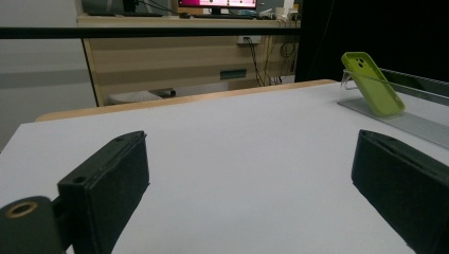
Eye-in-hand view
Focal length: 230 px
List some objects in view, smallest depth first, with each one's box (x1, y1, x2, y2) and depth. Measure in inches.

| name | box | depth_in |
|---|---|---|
| clear acrylic stand | [338, 69, 449, 150] | 14.3 |
| green phone case | [341, 52, 406, 116] | 16.6 |
| black keyboard | [87, 12, 163, 17] | 57.8 |
| power outlet | [237, 35, 262, 44] | 63.7 |
| black keyboard | [192, 14, 255, 20] | 65.6 |

